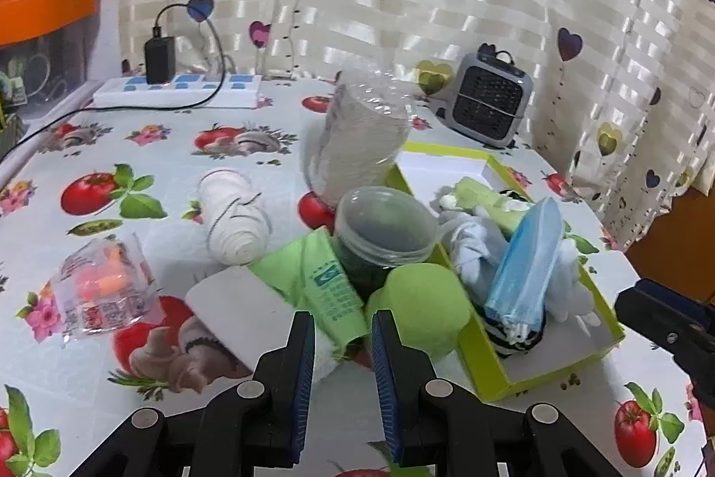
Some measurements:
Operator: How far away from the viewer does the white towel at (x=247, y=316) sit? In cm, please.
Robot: About 20.5 centimetres from the camera.
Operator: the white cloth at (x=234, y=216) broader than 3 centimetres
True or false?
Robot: True.
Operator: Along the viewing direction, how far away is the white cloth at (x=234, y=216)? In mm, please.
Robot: It's roughly 232 millimetres from the lens.
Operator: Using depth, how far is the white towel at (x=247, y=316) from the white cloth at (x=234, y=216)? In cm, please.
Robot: Roughly 7.0 centimetres in a straight line.
